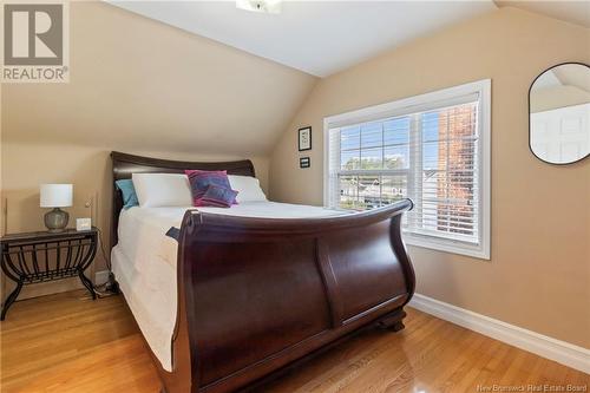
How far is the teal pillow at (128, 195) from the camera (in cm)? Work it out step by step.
Edges: (122, 178), (131, 207)
Real span ≈ 30.5 cm
Span in pixels = √((131 − 122)² + (207 − 178)²) = 30 px
Focal length ≈ 290 px
Depth = focal length × real span ÷ span in pixels = 290 × 30.5 ÷ 30 = 294.8 cm
